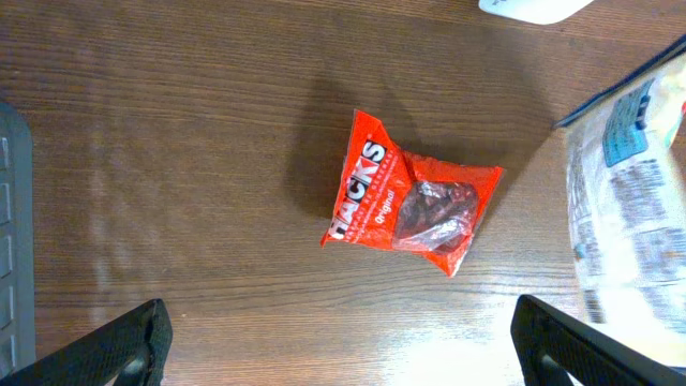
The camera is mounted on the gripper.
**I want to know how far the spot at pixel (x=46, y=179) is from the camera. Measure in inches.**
roughly 11.1 inches

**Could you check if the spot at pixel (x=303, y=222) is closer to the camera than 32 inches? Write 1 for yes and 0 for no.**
1

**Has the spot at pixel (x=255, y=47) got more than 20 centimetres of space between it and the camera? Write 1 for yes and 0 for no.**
1

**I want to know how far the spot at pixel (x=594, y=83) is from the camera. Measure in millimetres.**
roughly 362 millimetres

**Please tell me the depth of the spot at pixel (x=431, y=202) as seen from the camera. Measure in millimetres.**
roughly 306 millimetres

